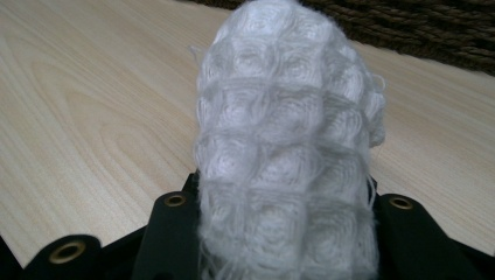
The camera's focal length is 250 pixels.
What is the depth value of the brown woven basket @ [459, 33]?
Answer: 14.2 cm
